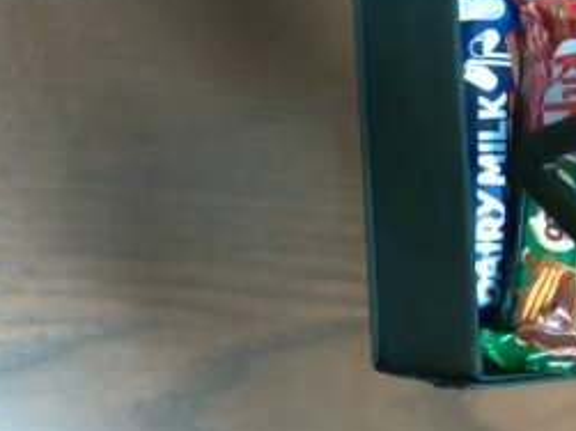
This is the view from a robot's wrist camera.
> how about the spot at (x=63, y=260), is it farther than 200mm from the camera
yes
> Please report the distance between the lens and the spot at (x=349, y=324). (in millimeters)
Depth: 299mm.
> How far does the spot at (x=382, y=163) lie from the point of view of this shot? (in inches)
It's 11.5in away.
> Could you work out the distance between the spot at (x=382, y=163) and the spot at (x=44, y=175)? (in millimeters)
125mm
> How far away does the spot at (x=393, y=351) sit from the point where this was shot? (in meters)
That's 0.282m.
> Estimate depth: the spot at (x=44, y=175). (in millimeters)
It's roughly 279mm from the lens.
